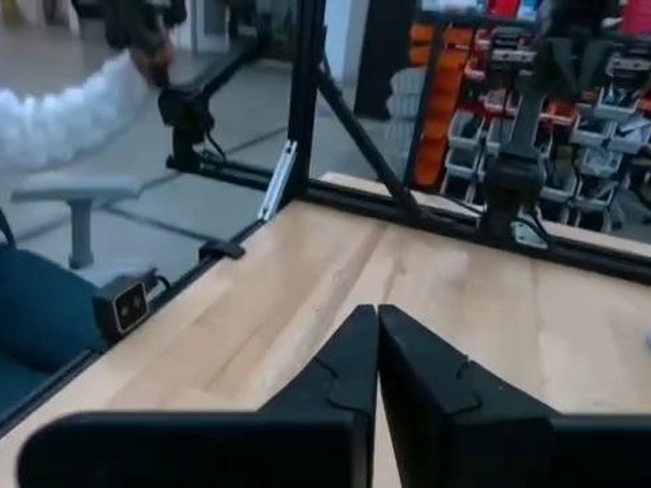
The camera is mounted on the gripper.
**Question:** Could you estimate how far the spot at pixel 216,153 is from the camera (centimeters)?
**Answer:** Close to 89.3 cm.

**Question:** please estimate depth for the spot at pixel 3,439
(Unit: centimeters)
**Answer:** 34.0 cm or so.

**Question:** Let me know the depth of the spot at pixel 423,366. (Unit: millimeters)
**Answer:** Around 71 mm.

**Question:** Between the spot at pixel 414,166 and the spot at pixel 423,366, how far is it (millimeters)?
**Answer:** Looks like 2744 mm.

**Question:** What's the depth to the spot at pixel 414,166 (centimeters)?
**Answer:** Around 271.4 cm.

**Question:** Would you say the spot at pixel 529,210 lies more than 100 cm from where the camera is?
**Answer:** Nope.

